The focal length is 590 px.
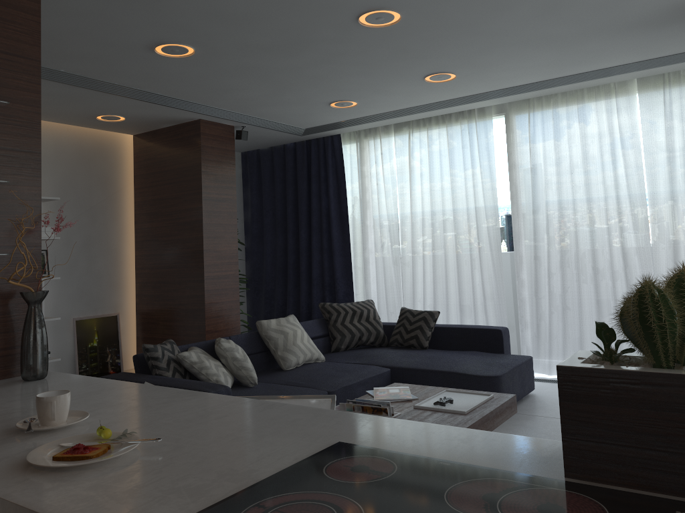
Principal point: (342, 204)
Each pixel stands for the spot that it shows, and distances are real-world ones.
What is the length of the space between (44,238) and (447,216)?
3.79 metres

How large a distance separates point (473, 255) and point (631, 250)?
1.43 m

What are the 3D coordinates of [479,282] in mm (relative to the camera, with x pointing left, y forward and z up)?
(-1347, 5818, -779)

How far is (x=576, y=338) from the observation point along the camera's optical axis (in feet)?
17.1

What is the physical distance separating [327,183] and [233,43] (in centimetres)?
327

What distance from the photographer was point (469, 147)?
587 centimetres

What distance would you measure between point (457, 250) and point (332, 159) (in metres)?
1.84

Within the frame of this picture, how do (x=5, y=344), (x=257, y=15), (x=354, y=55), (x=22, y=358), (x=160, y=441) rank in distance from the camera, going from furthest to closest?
(x=22, y=358) > (x=354, y=55) > (x=257, y=15) > (x=5, y=344) > (x=160, y=441)

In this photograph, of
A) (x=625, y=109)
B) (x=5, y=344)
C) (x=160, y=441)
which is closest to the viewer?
(x=160, y=441)

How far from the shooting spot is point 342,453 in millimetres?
1266

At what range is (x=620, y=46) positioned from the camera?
4.14m

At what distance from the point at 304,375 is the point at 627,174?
10.4ft

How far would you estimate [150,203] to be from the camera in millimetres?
6053

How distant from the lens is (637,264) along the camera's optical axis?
4962 millimetres

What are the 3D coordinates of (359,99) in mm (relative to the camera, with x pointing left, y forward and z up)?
(-151, 5228, 927)

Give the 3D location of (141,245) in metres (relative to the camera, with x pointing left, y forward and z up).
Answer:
(2.08, 6.11, -0.43)

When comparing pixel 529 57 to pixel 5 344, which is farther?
pixel 529 57

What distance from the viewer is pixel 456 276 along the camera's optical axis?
595 cm

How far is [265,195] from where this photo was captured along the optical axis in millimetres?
7301

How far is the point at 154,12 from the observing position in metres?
3.22

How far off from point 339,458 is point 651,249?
4.47 m

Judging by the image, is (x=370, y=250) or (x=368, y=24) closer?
(x=368, y=24)

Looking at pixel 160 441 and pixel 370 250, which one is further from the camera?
pixel 370 250
